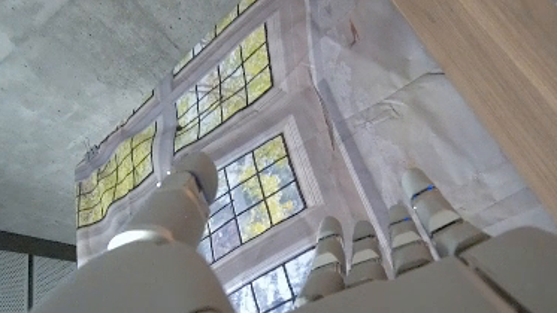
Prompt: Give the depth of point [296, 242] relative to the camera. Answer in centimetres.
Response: 53.3 centimetres

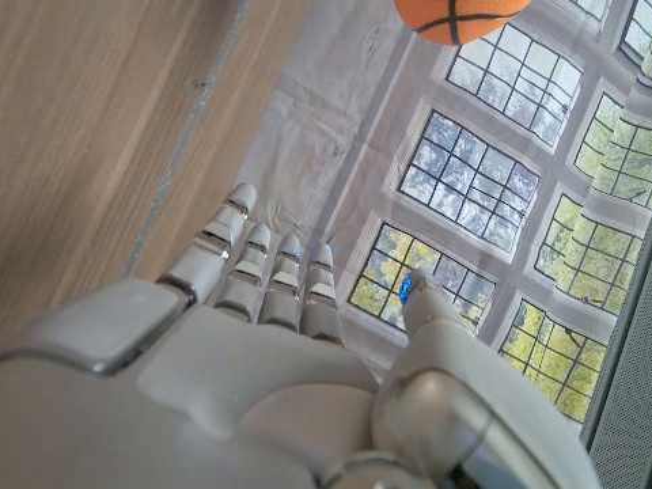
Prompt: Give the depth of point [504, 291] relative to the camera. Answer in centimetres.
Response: 64.2 centimetres

